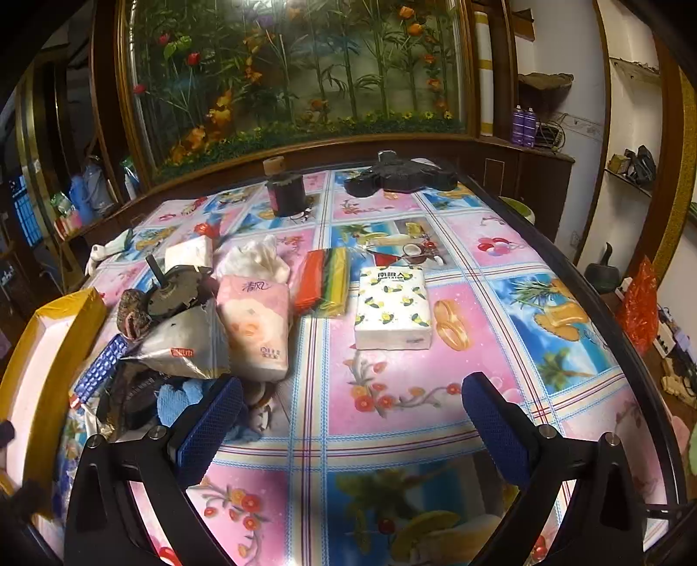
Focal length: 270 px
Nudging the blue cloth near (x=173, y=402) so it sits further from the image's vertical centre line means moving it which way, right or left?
left
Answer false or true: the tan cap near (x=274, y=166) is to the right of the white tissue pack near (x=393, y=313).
false
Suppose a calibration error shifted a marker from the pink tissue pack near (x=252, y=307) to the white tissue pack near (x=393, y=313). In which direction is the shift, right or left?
right
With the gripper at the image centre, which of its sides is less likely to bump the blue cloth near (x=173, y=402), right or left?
right
